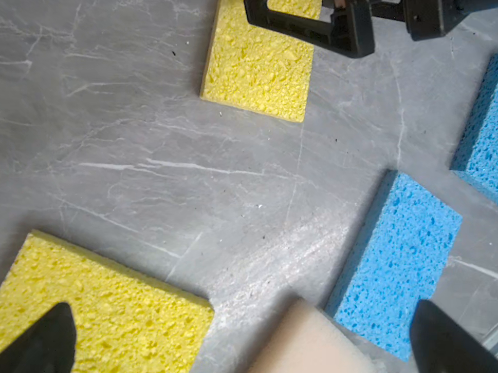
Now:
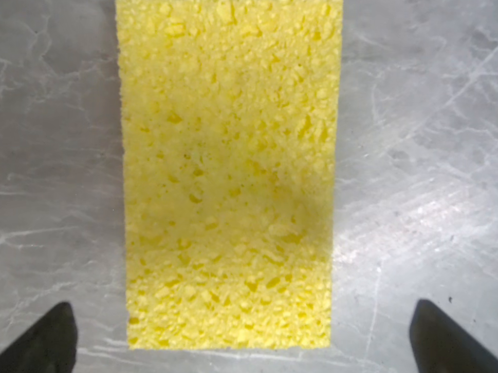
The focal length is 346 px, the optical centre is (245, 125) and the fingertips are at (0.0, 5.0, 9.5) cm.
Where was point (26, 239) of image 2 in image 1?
[101, 88]
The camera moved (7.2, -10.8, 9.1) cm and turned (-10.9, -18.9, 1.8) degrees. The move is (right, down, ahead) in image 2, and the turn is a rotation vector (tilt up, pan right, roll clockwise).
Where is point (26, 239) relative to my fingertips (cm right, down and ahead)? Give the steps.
Same point in image 1: (101, 88)
Lens distortion: small
Without the rotation = (101, 88) rotated by (10.9, 18.9, -1.8) degrees = (218, 27)
Disparity in y = 27 - 239 = -212 px
Pixels from centre = 27 - 125 = -98 px
Depth = (focal length × move down - pixels from centre × move ahead) / disparity = (346 × (-10.8) - (-98) × 9.1) / (-212) = (-3736.8 - (-891.8)) / (-212) = -2845 / (-212) = 13.4 cm
Right of the camera ≈ -8.5 cm
Down from the camera ≈ 4.2 cm
Offset = (right, down, depth) - fingertips = (-8.5, 4.2, 13.4) - (0.0, 5.0, 9.5) = (-8.5, -0.8, 3.9) cm
Between the fingers? no
